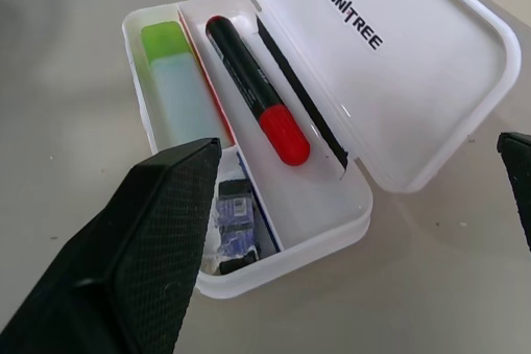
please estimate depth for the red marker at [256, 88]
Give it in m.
0.253 m
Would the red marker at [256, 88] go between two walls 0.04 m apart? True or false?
true
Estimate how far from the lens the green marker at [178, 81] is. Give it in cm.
25.8 cm
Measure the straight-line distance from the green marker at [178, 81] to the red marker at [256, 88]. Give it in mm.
49 mm
